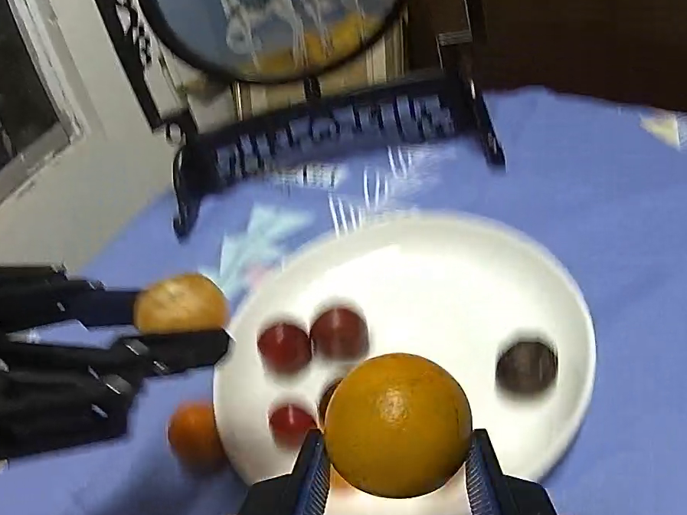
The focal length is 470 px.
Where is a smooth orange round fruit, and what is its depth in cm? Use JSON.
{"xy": [398, 424], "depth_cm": 10.3}
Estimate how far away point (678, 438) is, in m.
0.249
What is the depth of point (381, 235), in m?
0.387
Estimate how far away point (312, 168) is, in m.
0.559
